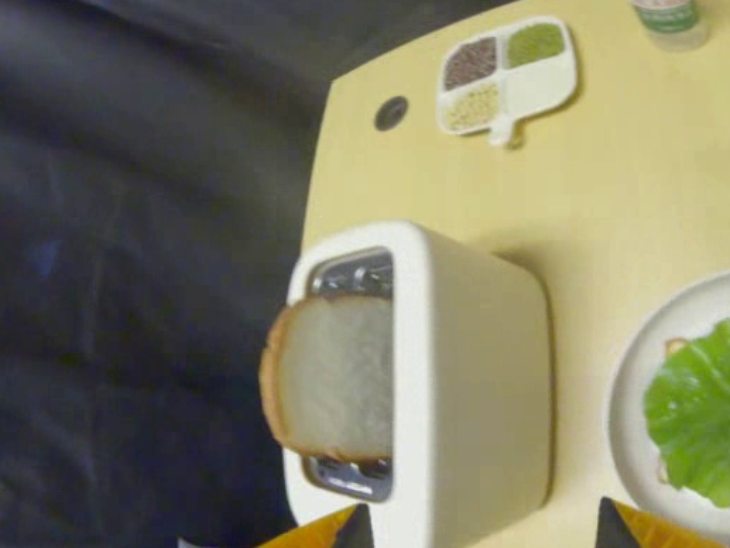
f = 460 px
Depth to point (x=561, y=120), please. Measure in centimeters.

38.6cm.

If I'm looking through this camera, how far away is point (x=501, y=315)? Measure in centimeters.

28.0cm.

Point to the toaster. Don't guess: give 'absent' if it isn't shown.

(x=451, y=389)

